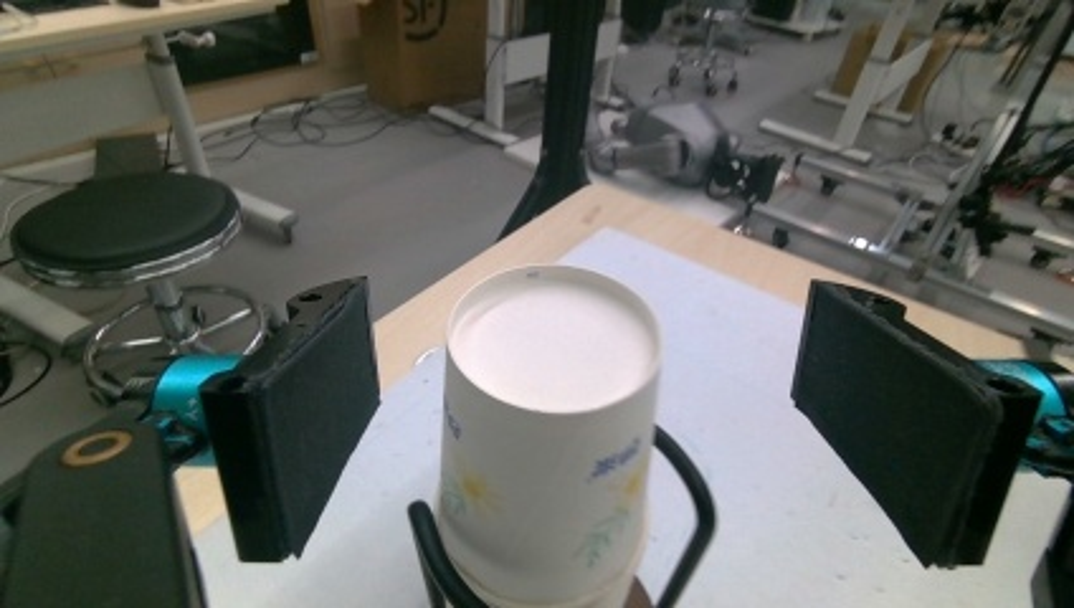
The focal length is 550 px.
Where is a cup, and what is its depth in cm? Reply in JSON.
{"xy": [553, 333], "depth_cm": 14.4}
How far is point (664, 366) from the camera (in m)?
0.41
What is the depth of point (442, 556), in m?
0.16
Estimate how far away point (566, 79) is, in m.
1.24
